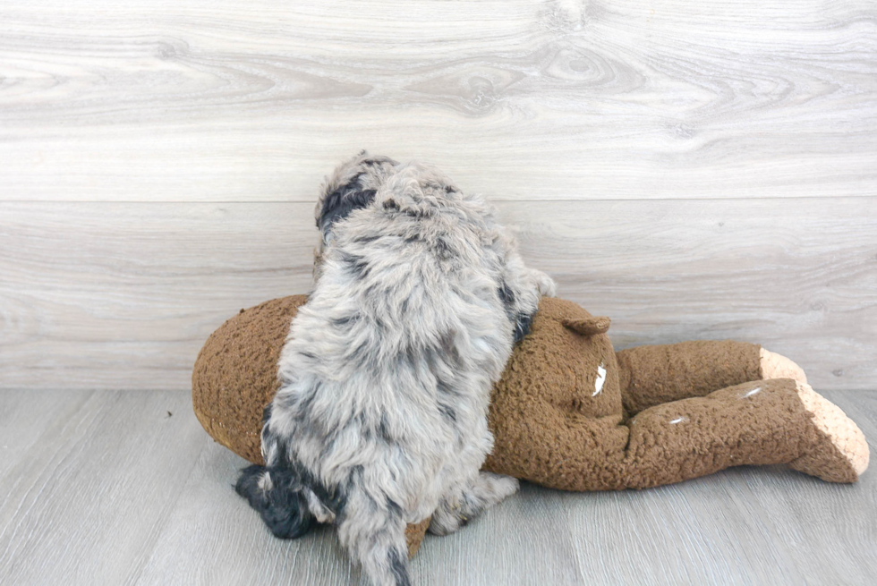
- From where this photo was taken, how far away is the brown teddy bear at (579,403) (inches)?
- about 27 in
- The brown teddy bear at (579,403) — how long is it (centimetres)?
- about 58 cm
